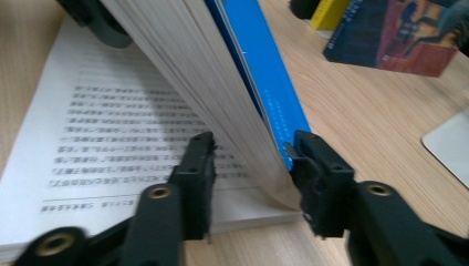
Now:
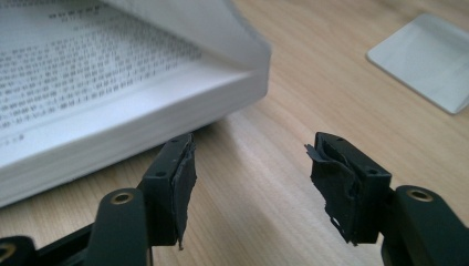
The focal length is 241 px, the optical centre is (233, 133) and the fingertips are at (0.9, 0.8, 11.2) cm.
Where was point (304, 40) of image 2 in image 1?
[366, 113]
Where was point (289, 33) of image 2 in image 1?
[352, 103]
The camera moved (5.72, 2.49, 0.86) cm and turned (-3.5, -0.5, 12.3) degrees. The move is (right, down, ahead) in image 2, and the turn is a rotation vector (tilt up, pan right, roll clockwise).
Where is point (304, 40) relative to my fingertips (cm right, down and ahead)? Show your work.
Match in image 1: (366, 113)
Lens distortion: small
With the camera's turn undone = (366, 113) rotated by (3.5, 0.5, -12.3) degrees = (361, 69)
Parallax in x = 361 - 304 = 57 px
Pixels from centre = 361 - 233 = 128 px
Depth = (focal length · move right - pixels from centre · move ahead) / parallax = (241 · 5.72 - 128 · 0.86) / 57 = (1378.52 - 110.08) / 57 = 1268.44 / 57 = 22.3 cm
Right of the camera = (x - centre x) · depth / focal length = (304 - 233) · 22.3 / 241 = 6.6 cm
Down from the camera = (y - centre y) · depth / focal length = (40 - 133) · 22.3 / 241 = -8.6 cm
From the fingertips = (right, down, depth) - fingertips = (6.6, -8.6, 22.3) - (0.9, 0.8, 11.2) = (5.7, -9.4, 11.1) cm
Would the fingertips close on that exact spot? no
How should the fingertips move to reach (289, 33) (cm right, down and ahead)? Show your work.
Match in image 1: (352, 103)
Lens distortion: small
With the camera's turn undone = (352, 103) rotated by (3.5, 0.5, -12.3) degrees = (345, 62)
Parallax in x = 345 - 289 = 56 px
Pixels from centre = 345 - 233 = 112 px
Depth = (focal length · move right - pixels from centre · move ahead) / parallax = (241 · 5.72 - 112 · 0.86) / 56 = (1378.52 - 96.32) / 56 = 1282.2 / 56 = 22.9 cm
Right of the camera = (x - centre x) · depth / focal length = (289 - 233) · 22.9 / 241 = 5.3 cm
Down from the camera = (y - centre y) · depth / focal length = (33 - 133) · 22.9 / 241 = -9.5 cm
From the fingertips = (right, down, depth) - fingertips = (5.3, -9.5, 22.9) - (0.9, 0.8, 11.2) = (4.4, -10.3, 11.7) cm
Would the fingertips close on that exact spot? no
